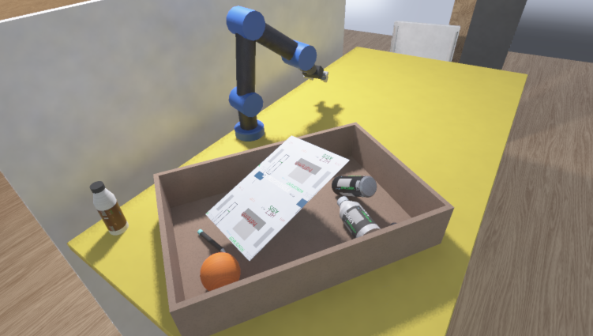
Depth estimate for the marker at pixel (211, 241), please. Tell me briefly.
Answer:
Roughly 30.8in.
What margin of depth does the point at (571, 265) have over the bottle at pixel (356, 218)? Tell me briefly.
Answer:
37.4in behind.
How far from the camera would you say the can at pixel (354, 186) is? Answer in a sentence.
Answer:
It's 32.3in away.
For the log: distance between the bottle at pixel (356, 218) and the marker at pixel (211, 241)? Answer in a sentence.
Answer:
My estimate is 13.8in.
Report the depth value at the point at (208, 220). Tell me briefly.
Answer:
About 34.0in from the camera.
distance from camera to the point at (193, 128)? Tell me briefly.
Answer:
46.2in from the camera.
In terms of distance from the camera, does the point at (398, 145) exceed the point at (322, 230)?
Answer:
yes
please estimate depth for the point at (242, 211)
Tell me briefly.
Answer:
Estimated at 29.1in.
